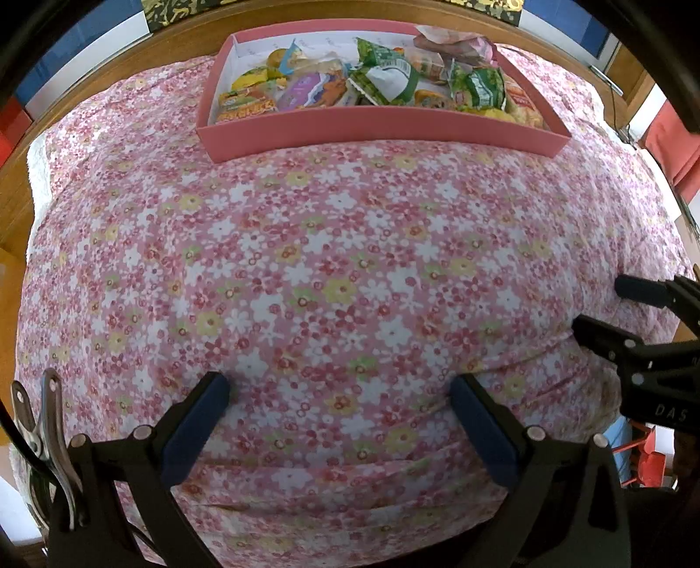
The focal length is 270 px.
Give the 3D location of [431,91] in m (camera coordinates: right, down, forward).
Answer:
(0.067, -0.148, 0.142)

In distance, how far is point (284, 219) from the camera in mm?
123

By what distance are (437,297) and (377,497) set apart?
0.288 ft

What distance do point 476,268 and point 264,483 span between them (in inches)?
5.33

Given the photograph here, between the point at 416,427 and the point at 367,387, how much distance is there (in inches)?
1.03

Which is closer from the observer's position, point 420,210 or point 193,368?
point 193,368

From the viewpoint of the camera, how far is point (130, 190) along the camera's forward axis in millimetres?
128

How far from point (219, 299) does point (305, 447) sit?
0.072m

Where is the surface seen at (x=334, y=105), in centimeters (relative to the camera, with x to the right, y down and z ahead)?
(-0.2, -11.8, 13.3)

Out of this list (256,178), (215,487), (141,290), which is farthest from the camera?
(256,178)

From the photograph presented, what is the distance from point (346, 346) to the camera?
0.105m

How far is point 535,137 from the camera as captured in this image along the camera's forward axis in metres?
0.130

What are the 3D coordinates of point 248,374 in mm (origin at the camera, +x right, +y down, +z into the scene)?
(-36, 31, 101)

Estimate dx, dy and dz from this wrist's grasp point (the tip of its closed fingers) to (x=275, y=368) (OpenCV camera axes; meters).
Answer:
(-0.025, -0.007, -0.029)

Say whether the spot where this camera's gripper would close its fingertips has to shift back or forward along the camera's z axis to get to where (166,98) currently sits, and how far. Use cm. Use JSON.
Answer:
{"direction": "forward", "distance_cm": 3.3}

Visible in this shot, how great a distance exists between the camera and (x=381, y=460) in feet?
0.297

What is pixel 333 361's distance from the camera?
0.103 meters

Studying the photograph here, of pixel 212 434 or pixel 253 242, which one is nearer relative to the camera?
pixel 212 434

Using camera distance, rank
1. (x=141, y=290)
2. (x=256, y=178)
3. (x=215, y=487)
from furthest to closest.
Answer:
(x=256, y=178)
(x=141, y=290)
(x=215, y=487)

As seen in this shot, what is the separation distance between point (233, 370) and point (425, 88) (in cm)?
23.9

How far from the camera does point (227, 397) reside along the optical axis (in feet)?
0.318

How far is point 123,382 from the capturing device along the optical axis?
9.7 centimetres

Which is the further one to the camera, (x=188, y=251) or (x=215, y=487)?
(x=188, y=251)

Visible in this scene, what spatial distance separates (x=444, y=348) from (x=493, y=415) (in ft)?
0.130

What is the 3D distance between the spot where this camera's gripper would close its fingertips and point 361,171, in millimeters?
104

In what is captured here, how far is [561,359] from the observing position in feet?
0.328

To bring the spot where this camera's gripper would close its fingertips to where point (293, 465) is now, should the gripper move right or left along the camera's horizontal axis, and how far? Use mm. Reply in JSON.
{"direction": "left", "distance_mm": 18}
